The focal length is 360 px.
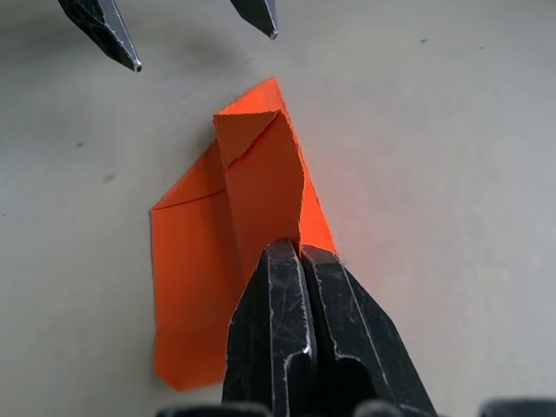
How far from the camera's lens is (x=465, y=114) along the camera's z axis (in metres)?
0.17

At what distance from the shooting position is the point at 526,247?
0.437ft

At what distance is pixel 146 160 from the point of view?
18.7 cm

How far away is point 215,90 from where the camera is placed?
0.685 feet

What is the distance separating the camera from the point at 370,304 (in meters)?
0.07

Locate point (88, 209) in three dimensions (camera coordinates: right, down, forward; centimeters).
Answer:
(-9.3, 0.0, 17.4)

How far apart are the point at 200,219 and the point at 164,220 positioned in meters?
0.02

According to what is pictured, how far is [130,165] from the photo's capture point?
0.613ft

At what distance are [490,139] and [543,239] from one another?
0.170 feet

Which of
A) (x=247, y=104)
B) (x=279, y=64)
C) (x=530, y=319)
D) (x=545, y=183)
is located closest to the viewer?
(x=530, y=319)

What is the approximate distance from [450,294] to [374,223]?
38 millimetres

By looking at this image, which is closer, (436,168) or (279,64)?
(436,168)

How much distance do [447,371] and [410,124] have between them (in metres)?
0.11

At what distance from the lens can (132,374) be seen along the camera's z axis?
0.418 feet

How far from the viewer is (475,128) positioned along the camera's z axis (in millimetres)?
168

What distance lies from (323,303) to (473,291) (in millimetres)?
86

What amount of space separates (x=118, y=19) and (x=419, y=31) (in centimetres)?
16.6

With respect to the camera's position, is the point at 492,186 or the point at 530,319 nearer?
the point at 530,319

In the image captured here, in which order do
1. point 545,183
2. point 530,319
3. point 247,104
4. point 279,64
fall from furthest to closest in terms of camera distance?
1. point 279,64
2. point 247,104
3. point 545,183
4. point 530,319

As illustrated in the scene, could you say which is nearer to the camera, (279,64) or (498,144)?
(498,144)

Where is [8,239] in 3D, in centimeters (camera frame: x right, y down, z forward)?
(-13.1, 1.5, 17.2)

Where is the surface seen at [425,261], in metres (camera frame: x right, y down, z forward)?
(0.055, 0.020, 0.136)

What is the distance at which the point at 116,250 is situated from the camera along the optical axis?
6.26 inches
